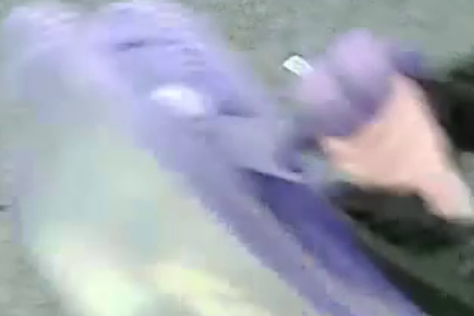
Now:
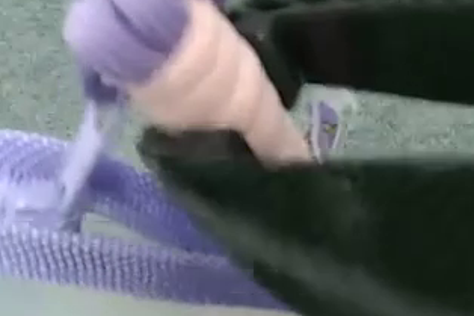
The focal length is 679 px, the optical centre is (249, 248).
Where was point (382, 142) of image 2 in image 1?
hidden
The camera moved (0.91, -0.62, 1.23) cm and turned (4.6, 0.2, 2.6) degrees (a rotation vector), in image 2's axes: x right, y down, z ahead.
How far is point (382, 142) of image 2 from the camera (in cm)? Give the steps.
Same point in image 1: hidden, so can't triangulate
Depth ≈ 37.6 cm
